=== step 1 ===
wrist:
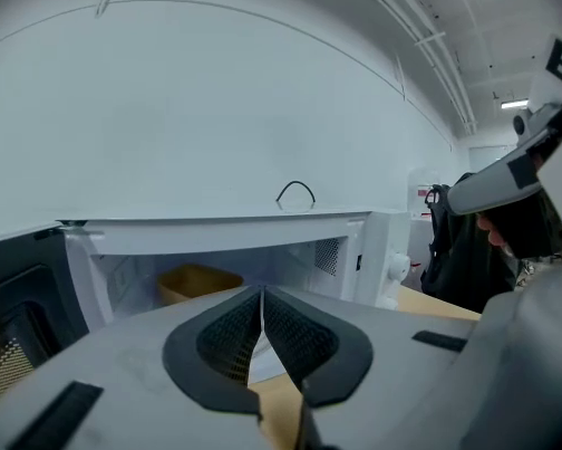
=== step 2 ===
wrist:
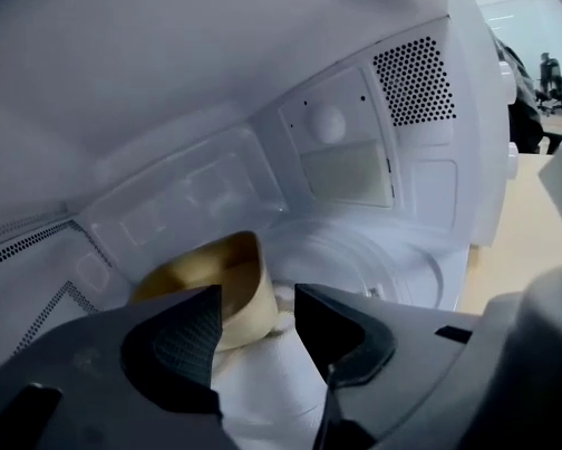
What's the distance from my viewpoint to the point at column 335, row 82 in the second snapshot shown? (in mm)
134 millimeters
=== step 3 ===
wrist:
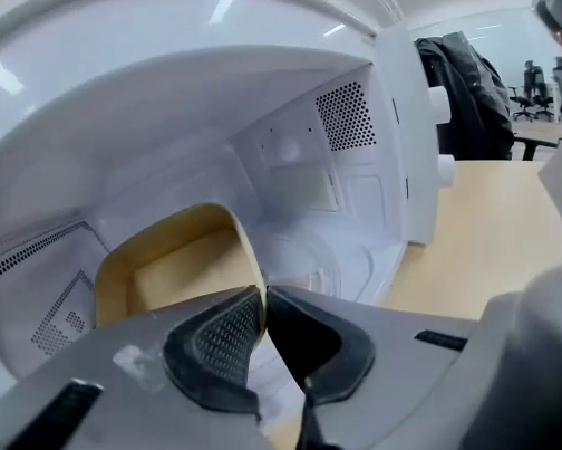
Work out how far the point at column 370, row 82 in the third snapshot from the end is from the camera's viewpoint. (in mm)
1013 millimeters
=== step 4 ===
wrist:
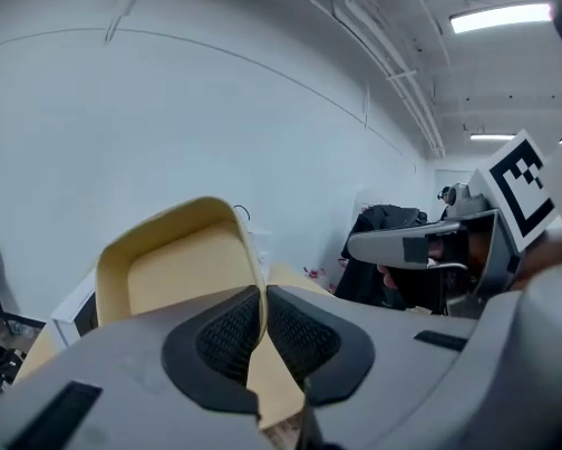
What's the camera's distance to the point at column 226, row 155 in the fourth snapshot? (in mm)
957 millimeters
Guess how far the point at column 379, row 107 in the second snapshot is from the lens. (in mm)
121 millimeters
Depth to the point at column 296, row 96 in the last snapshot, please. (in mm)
1147 millimeters
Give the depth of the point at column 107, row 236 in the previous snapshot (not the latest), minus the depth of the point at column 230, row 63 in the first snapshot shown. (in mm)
-335 millimeters
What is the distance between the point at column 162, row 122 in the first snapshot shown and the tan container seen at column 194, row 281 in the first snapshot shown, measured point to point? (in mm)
589 millimeters
